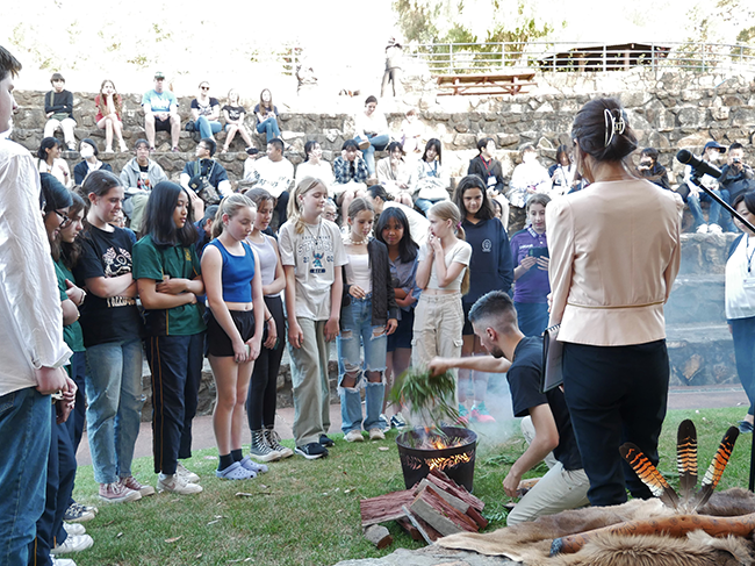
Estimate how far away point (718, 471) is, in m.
2.252
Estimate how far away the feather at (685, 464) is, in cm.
228.3
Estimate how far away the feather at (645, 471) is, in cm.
226.2
